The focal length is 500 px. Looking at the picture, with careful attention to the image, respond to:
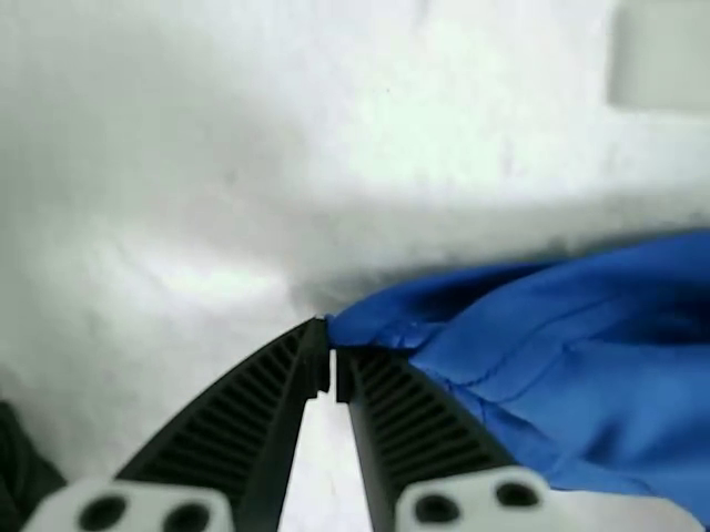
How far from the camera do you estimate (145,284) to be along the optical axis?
0.14 m

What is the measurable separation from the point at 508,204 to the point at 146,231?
98 millimetres

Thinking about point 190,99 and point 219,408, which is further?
point 190,99

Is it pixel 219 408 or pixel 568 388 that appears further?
pixel 568 388

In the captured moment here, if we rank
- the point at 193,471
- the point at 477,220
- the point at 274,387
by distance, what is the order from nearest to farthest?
the point at 193,471 < the point at 274,387 < the point at 477,220

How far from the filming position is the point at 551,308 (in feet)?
0.46

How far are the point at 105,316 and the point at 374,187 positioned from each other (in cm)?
8.9

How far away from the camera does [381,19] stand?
0.11 m

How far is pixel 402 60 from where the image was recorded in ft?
0.38

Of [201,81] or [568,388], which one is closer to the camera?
[201,81]

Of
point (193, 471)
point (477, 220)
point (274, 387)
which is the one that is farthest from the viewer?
point (477, 220)

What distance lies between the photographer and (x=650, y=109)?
12.3 cm

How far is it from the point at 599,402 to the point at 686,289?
41 mm

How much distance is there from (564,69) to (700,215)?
5.8 centimetres

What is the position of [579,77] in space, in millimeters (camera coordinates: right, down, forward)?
(53, -45, 119)

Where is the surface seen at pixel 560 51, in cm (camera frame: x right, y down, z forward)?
(4.8, -4.9, 11.6)

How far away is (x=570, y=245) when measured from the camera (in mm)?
139

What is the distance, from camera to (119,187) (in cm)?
13.2

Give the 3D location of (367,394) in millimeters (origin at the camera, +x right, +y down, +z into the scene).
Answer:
(3, 26, 103)

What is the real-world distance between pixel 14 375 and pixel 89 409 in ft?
0.08

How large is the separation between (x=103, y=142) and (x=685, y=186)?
0.15 meters

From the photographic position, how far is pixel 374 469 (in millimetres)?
86

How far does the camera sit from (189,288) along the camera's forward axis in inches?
5.74
